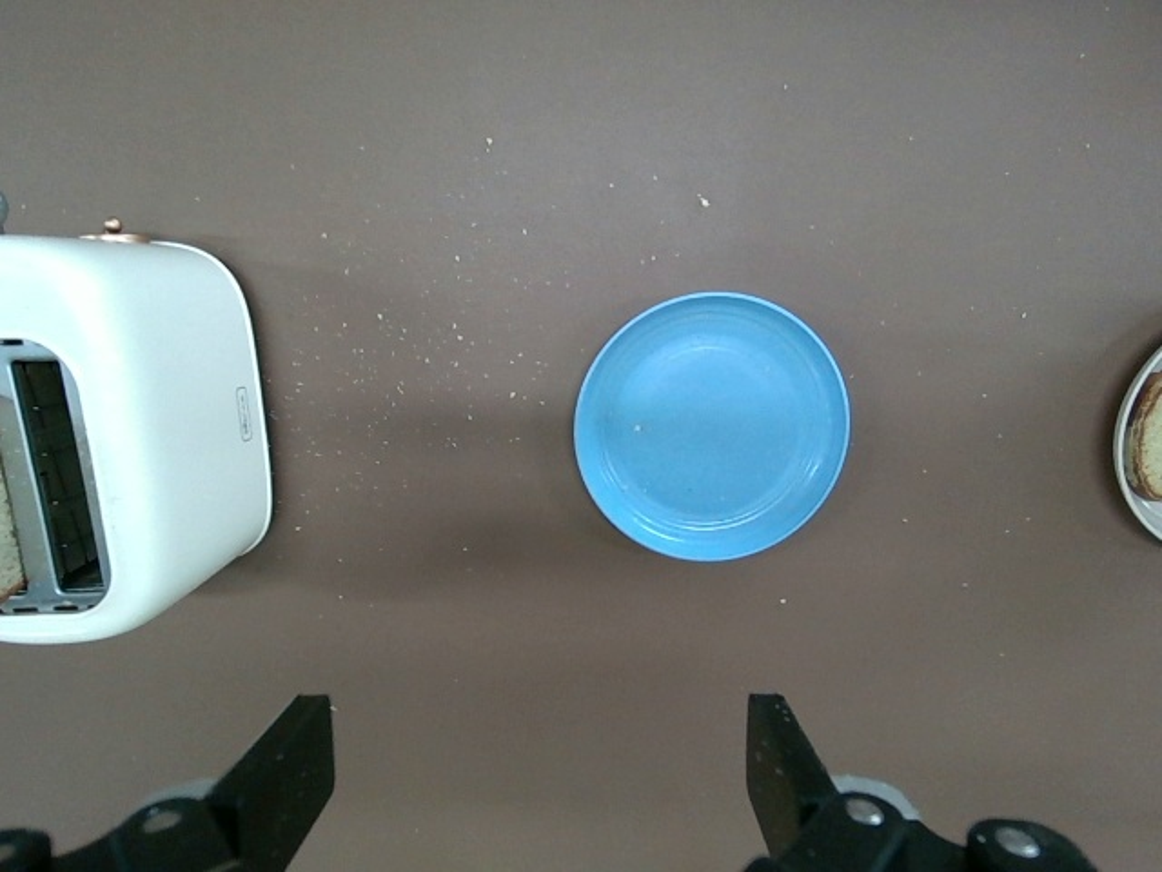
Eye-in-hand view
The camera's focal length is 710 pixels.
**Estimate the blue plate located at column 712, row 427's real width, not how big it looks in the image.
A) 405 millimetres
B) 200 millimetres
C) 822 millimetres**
B

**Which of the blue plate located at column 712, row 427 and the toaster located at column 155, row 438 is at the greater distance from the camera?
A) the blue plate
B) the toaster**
A

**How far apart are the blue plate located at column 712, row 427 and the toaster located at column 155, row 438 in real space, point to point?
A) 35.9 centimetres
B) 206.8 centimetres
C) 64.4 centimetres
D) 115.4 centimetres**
A

